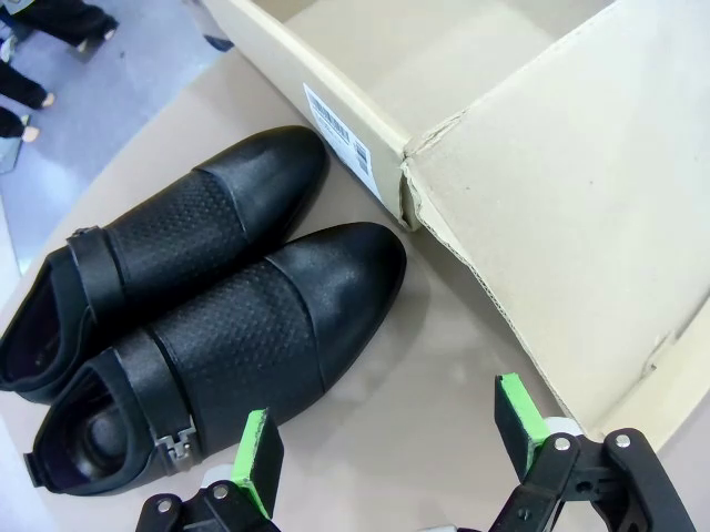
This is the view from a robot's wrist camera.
The actual distance between the point at (454, 118) and the point at (233, 59) is close to 246mm.
The z-distance from the camera to the point at (95, 481) is 186mm.
From the viewpoint of this photo, the point at (454, 118) is 137mm away.
Of the point at (104, 256) and the point at (617, 449), the one with the larger depth is the point at (104, 256).
The depth of the point at (233, 59) is 289mm.
In camera coordinates, the point at (683, 447) has a depth of 208mm.
